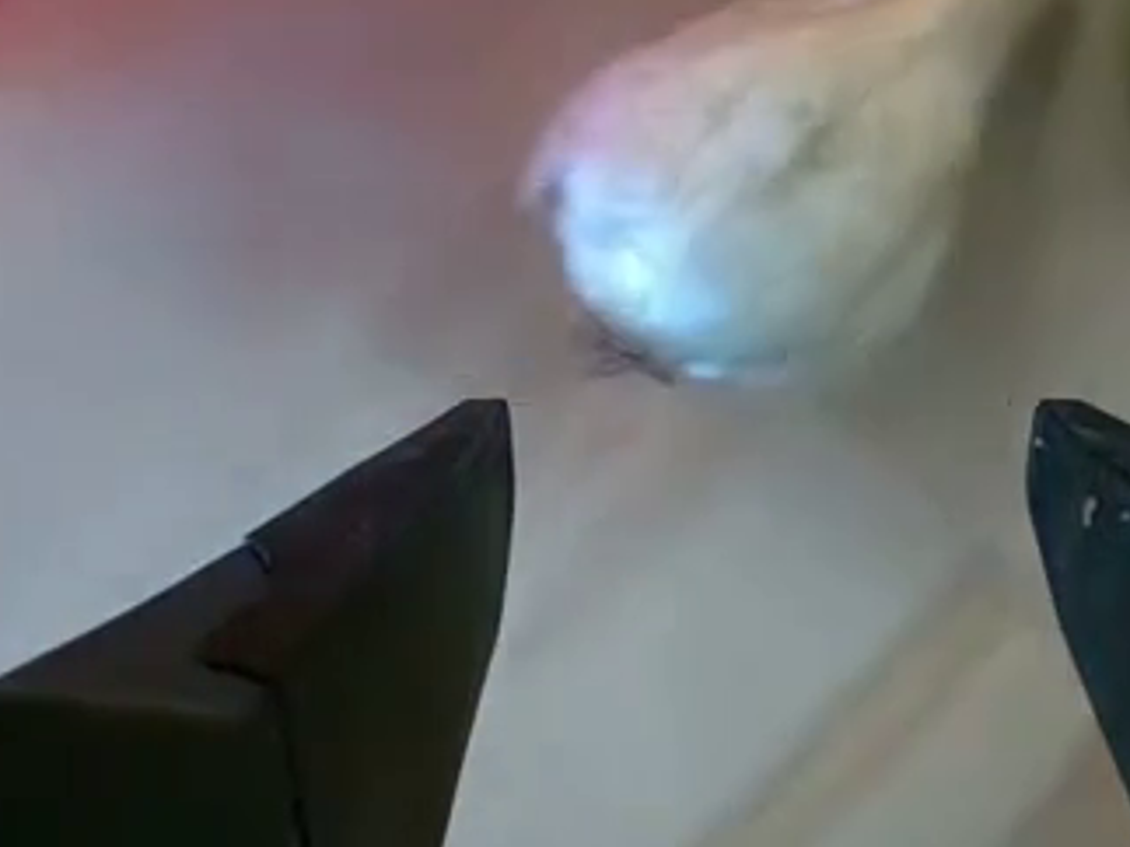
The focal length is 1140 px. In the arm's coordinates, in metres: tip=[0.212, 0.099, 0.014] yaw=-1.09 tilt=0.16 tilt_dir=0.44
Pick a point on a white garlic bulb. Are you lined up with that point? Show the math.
White garlic bulb: at (750, 169)
Spot straight below the gripper: (764, 372)
Gap right in the image ~ -0.004 m
Gap up in the image ~ 0.028 m
Image right, in the arm's axes = (cos(yaw), sin(yaw)) = (cos(-1.09), sin(-1.09)) = (0.462, -0.887)
Image up, in the arm's axes = (-sin(yaw), cos(yaw)) = (0.887, 0.462)
Move = gap right * image right + gap up * image up = -0.004 * (0.462, -0.887) + 0.028 * (0.887, 0.462) = (0.023, 0.016) m
Target = tip + move = (0.212, 0.099) + (0.023, 0.016) = (0.235, 0.115) m
Distance to move = sqrt(0.023**2 + 0.016**2) = 0.028 m
Lined up (within 0.02 m)? 0.028 >= 0.02, so no
